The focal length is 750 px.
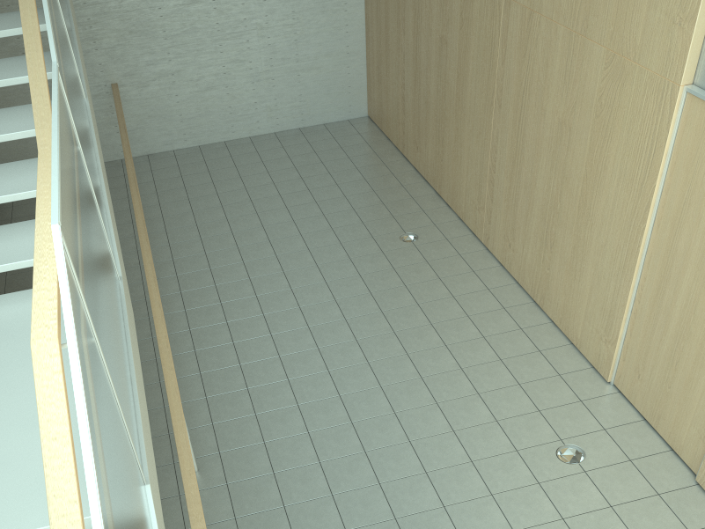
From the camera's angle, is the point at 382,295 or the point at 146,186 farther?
the point at 146,186

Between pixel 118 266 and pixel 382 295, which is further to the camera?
pixel 382 295

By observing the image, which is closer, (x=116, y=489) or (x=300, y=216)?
(x=116, y=489)

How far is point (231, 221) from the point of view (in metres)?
8.13

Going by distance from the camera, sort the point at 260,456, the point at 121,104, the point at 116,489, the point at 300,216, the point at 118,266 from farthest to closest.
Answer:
the point at 121,104 → the point at 300,216 → the point at 260,456 → the point at 118,266 → the point at 116,489

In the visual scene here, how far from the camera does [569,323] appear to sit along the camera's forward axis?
596 centimetres

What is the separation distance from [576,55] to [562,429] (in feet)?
8.07

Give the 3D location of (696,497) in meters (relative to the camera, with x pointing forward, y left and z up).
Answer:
(4.52, -2.13, -1.41)

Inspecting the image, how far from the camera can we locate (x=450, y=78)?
7.65m

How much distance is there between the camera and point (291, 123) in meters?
10.2

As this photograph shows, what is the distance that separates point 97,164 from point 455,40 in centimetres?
402

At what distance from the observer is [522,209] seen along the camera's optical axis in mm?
6530

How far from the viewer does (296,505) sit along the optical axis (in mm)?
4588

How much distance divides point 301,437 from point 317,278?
2.15 meters

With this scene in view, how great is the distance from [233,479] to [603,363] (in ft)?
9.21

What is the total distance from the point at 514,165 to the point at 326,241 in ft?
6.47

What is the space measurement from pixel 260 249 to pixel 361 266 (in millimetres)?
1062

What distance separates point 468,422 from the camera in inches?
205

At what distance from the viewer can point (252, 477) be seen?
4.83m

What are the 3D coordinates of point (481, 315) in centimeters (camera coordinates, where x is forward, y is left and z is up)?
(638, -107, -43)

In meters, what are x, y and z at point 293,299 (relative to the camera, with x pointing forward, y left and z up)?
(6.75, 0.52, -0.31)

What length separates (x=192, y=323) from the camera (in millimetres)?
6500

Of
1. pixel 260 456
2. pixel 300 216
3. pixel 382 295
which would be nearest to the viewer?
pixel 260 456
